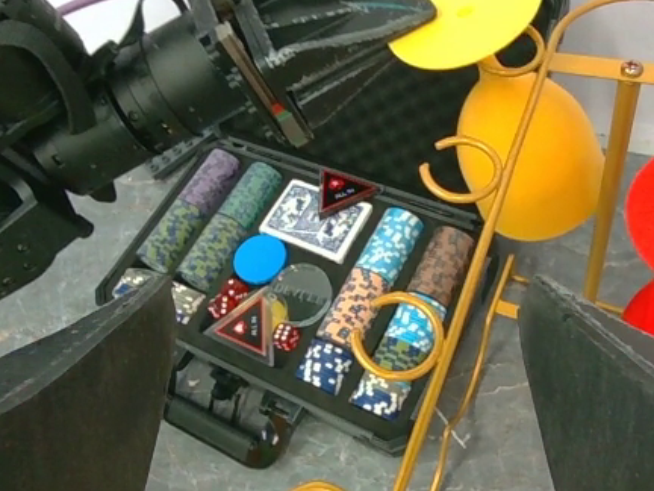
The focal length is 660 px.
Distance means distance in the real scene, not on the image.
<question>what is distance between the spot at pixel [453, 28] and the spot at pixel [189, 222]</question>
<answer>40.8cm.</answer>
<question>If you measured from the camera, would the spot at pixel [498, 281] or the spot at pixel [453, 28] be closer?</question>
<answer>The spot at pixel [453, 28].</answer>
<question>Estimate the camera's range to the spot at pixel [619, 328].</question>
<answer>10.6cm.</answer>
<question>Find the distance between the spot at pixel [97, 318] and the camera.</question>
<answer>11.6cm.</answer>
